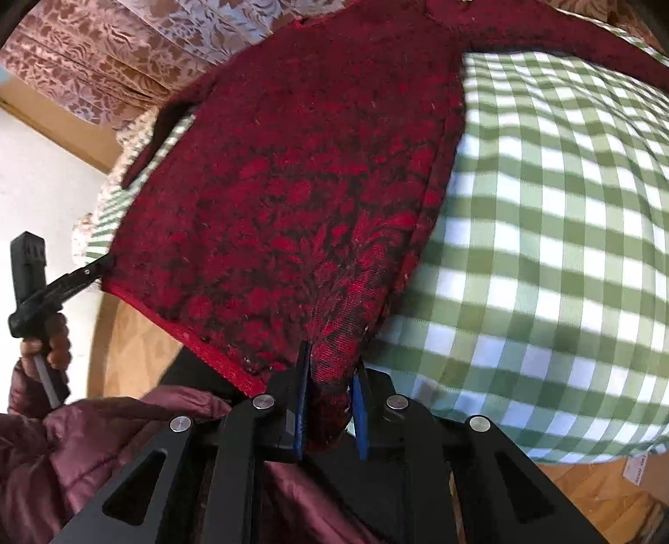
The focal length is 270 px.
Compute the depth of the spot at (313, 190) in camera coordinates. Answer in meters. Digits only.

0.159

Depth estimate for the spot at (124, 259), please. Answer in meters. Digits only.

0.244

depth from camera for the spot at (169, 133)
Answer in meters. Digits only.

0.435

